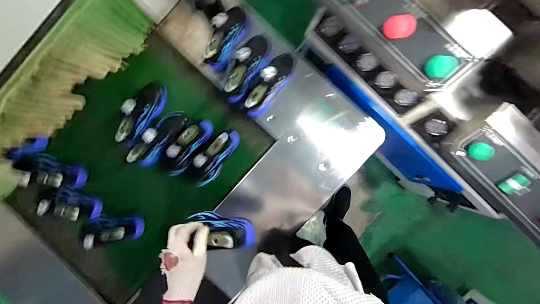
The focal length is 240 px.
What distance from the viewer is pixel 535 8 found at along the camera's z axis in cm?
45.7

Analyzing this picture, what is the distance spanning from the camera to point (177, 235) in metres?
0.49

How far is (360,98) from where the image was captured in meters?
0.85

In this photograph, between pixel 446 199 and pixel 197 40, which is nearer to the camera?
pixel 197 40

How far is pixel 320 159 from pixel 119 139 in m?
0.61

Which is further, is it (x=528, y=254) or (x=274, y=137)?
(x=528, y=254)

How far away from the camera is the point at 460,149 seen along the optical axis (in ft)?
1.93

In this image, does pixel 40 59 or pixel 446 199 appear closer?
pixel 40 59

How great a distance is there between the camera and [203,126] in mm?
739

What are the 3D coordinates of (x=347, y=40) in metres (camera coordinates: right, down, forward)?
(0.238, -0.342, 0.742)

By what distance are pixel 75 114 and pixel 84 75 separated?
15.8 cm

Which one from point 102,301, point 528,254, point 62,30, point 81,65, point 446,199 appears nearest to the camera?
point 62,30

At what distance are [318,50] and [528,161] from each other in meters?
0.64

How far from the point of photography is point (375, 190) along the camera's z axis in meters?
1.37

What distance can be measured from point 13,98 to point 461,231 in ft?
7.30

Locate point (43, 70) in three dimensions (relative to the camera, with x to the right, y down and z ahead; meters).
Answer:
(-0.568, -0.205, 0.607)

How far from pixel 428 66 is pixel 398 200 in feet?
3.50

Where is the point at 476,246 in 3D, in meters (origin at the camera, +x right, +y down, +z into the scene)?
(1.323, 0.608, 1.548)

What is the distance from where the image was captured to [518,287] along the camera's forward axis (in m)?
1.39

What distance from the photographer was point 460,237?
158.8 cm

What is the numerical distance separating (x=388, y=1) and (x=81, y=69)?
0.79 metres

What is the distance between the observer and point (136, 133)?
749 millimetres

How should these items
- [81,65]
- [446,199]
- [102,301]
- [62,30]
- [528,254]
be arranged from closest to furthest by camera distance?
[62,30] → [81,65] → [102,301] → [446,199] → [528,254]
